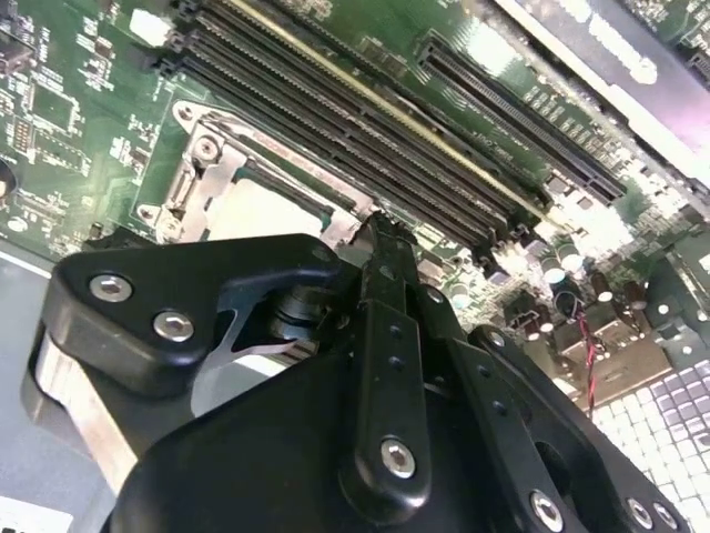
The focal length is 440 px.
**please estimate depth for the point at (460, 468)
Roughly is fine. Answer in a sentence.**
From the viewpoint of this photo, the point at (460, 468) is 7 cm away.

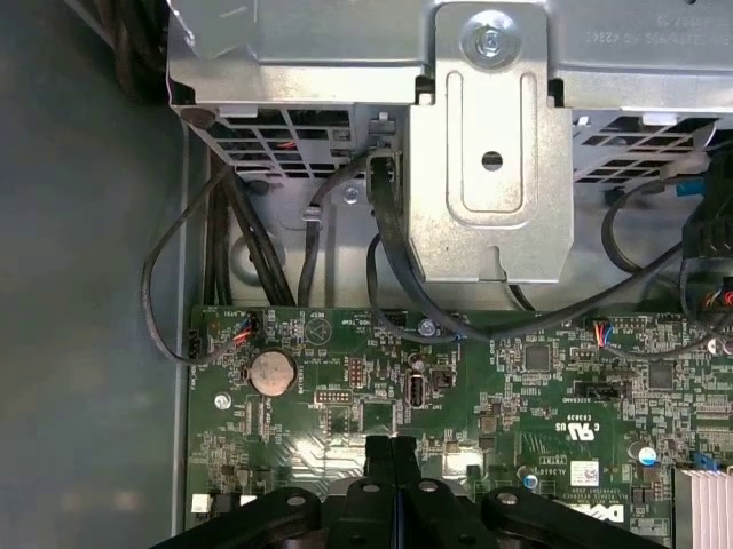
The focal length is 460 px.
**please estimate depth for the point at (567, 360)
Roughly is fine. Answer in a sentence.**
From the viewpoint of this photo, the point at (567, 360) is 21 cm away.

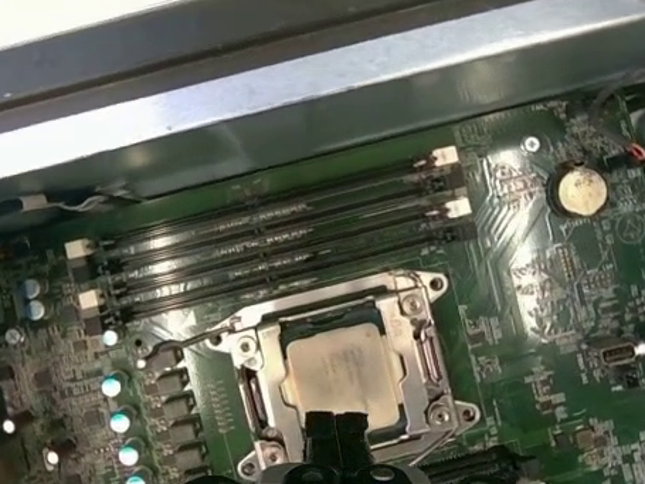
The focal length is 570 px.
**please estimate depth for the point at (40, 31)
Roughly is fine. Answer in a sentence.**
From the viewpoint of this photo, the point at (40, 31) is 25 cm away.

